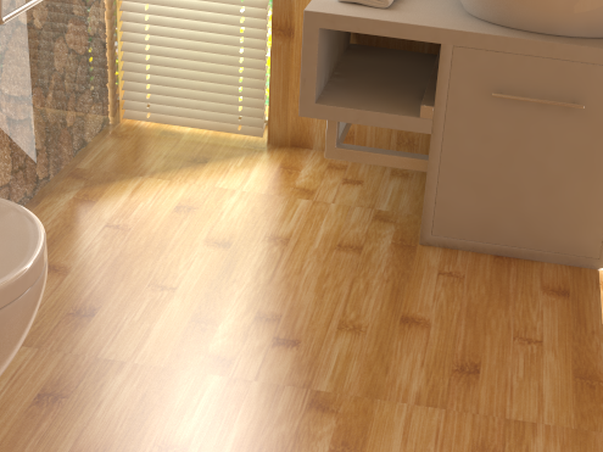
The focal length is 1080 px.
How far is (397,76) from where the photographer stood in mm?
2834

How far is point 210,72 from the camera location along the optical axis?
3.18 m

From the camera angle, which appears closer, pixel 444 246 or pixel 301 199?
pixel 444 246

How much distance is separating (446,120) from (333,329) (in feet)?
1.93

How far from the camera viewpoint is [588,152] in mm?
2526

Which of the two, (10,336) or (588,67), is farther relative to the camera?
(588,67)

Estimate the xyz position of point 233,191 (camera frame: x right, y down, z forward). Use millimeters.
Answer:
(-181, -92, 2952)

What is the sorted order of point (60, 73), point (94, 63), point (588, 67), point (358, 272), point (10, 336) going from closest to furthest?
point (10, 336) → point (588, 67) → point (358, 272) → point (60, 73) → point (94, 63)

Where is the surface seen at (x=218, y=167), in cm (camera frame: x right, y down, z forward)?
(-23, -16, 309)

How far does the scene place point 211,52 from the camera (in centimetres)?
315

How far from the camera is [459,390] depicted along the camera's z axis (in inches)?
86.2

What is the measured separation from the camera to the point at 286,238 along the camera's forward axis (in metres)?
2.73

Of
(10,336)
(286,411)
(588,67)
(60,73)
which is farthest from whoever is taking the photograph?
(60,73)

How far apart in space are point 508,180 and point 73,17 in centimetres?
120

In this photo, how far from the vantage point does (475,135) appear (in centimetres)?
257

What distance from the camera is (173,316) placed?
2.40 meters

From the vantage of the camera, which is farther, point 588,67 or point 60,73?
point 60,73

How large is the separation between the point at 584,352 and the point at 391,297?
1.51 feet

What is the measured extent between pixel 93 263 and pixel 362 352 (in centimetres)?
70

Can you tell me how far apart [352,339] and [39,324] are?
2.16 feet

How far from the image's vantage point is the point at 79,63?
2961 mm

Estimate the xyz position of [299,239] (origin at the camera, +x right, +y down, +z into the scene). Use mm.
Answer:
(-4, 34, 2730)

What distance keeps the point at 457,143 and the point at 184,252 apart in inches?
27.9
